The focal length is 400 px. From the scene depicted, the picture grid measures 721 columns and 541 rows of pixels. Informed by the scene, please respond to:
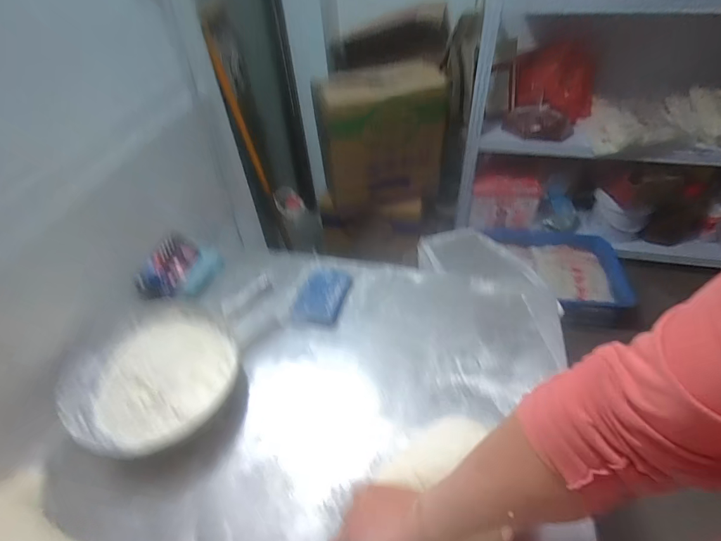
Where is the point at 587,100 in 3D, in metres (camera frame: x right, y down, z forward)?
(0.846, -0.635, 1.479)

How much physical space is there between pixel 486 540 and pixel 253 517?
29.4cm

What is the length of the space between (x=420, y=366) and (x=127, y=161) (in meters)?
0.900

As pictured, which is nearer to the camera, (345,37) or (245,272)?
(245,272)

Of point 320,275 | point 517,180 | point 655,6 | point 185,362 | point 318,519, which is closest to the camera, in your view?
point 318,519

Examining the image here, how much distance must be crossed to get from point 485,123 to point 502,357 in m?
1.131

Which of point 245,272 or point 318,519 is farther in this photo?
point 245,272

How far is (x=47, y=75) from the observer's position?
2.883ft

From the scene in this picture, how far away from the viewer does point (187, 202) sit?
42.63 inches

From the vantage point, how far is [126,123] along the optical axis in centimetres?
94.5

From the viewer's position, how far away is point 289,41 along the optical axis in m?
1.521

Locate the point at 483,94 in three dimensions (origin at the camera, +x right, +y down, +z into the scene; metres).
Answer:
(0.475, -0.684, 1.534)

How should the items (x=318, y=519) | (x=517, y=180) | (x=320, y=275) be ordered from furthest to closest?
(x=517, y=180) > (x=320, y=275) > (x=318, y=519)

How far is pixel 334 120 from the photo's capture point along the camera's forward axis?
51.30 inches

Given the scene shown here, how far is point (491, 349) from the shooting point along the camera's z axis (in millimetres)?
698

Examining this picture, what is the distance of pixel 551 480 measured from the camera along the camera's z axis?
0.335 m

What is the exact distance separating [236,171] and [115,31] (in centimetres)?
35.7

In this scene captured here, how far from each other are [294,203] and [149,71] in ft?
2.773

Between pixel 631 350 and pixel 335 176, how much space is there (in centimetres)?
118.4

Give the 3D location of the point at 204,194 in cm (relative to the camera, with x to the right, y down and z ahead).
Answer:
(-41.6, -20.4, 105.8)

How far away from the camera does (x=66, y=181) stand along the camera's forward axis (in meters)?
1.052

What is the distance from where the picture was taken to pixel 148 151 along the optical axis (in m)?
0.990
